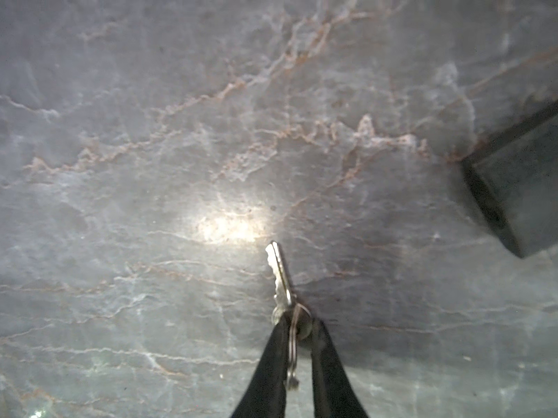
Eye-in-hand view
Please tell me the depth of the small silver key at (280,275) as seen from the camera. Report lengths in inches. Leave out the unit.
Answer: 3.6
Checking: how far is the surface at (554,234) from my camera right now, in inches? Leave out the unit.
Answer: 2.3
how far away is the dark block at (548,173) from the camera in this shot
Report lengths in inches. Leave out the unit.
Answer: 2.1
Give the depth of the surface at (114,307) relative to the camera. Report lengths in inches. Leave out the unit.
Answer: 4.6
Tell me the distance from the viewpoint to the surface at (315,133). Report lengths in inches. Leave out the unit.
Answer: 2.9
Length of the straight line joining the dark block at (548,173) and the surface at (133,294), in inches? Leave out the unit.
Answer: 6.0
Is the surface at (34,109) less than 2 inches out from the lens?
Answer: no
